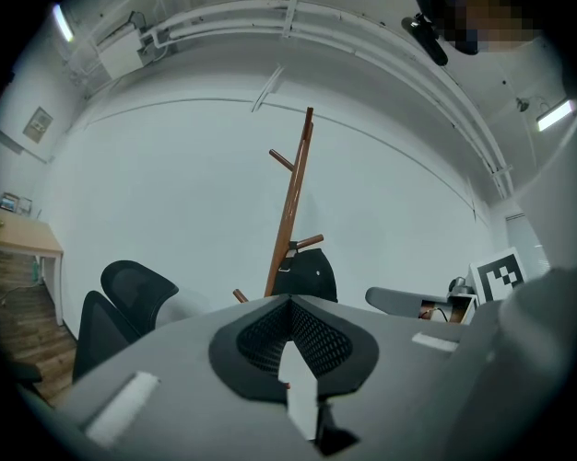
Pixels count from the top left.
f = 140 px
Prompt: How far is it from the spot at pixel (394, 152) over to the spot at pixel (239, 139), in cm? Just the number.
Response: 104.0

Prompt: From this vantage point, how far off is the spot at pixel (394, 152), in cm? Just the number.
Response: 77.4

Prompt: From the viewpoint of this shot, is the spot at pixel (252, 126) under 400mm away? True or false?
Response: False

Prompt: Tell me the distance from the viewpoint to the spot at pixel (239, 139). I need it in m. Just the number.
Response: 0.621

